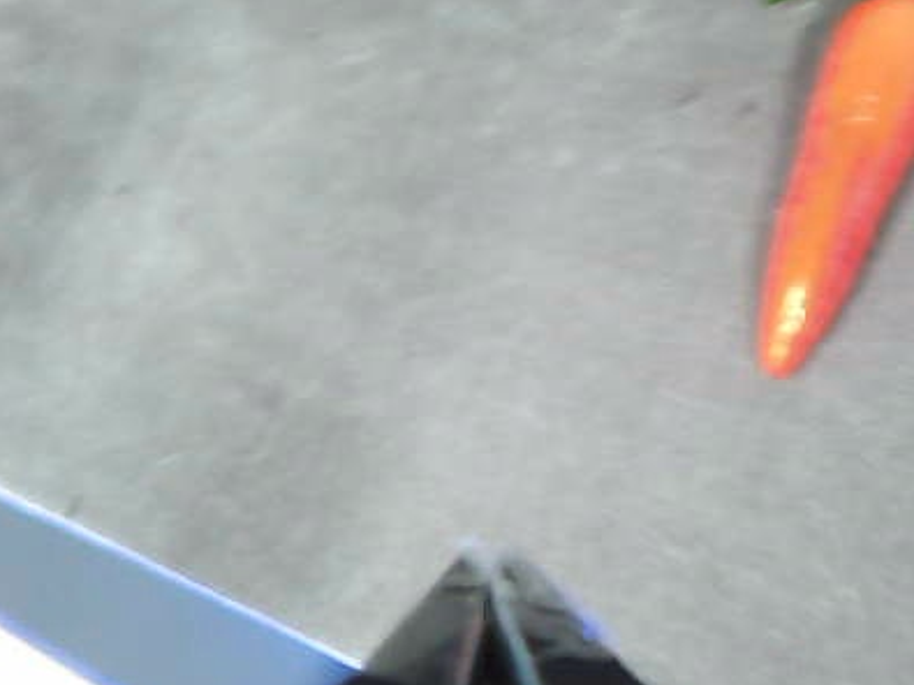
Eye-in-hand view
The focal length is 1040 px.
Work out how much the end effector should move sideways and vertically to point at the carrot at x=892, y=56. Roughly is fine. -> Roughly 137 millimeters right and 45 millimeters up.
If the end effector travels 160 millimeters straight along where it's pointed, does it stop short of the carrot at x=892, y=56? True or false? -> true
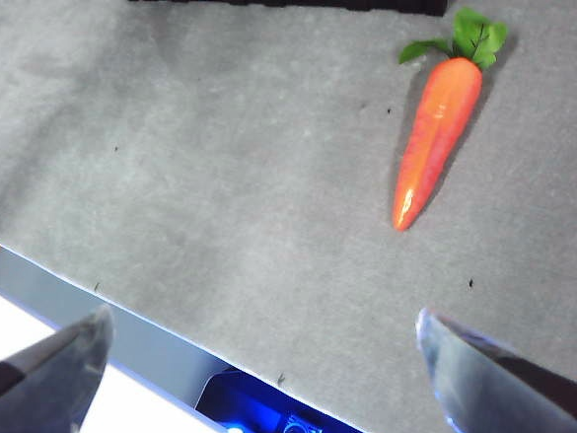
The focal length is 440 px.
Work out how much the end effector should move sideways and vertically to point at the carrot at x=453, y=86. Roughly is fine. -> Roughly 140 millimeters right and 55 millimeters up.
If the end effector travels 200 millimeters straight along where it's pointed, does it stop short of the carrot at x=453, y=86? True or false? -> true
